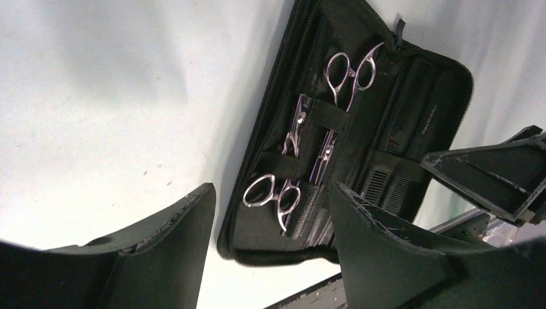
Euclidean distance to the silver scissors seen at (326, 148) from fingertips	9 centimeters
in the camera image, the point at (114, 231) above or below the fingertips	Below
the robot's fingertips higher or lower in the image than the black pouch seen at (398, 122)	Lower
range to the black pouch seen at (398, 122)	26 centimeters
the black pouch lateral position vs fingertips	Right by 12 centimeters
